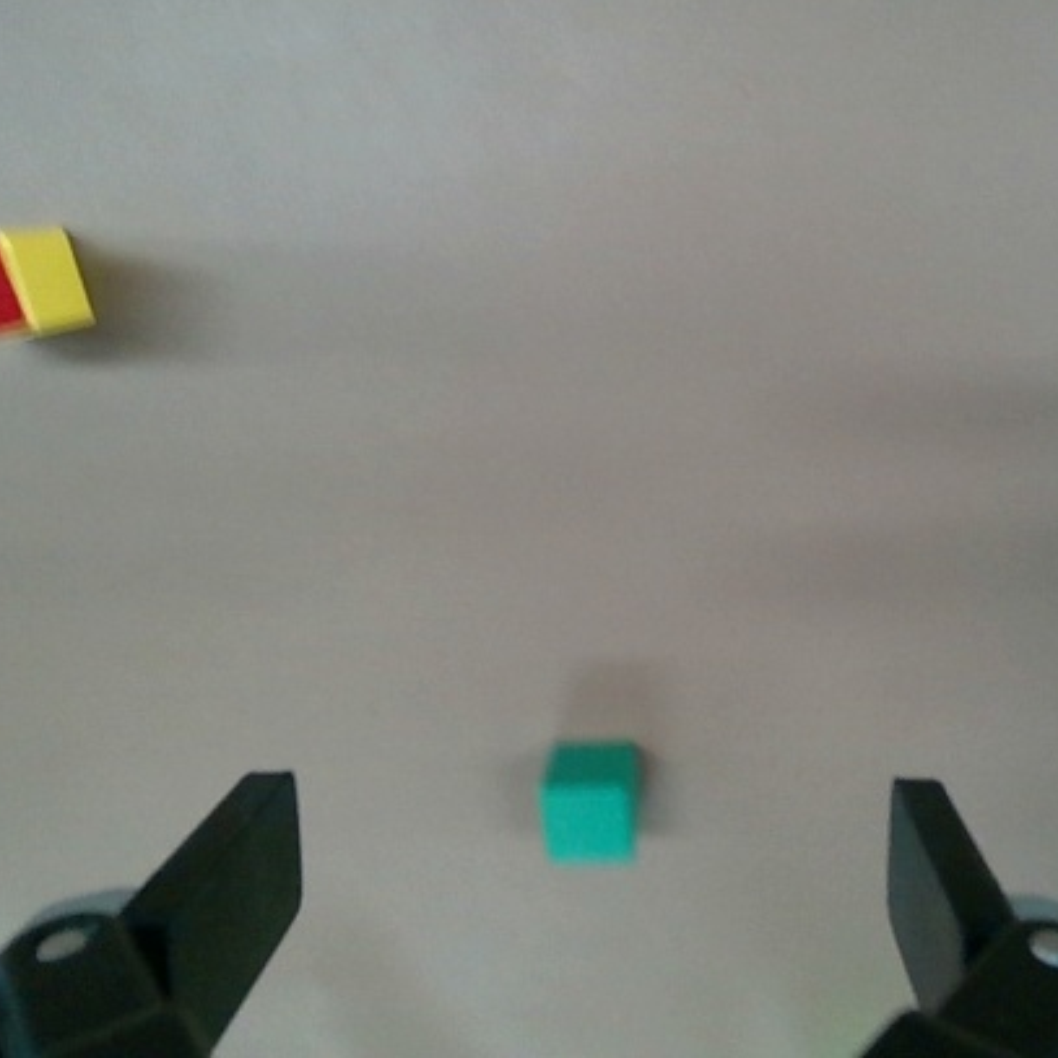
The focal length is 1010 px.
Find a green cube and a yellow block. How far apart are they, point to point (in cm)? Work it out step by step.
Green cube: at (593, 778), depth ≈ 56.7 cm
Yellow block: at (37, 258), depth ≈ 51.2 cm
Gap across the image ≈ 40.0 cm
Depth gap = 56.7 - 51.2 = 5.5 cm
Distance = √(gap across the image² + depth gap²) = √(40.0² + 5.5²) = 40.4 cm
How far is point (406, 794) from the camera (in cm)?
61.6
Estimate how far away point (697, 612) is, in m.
0.576
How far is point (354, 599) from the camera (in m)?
0.585
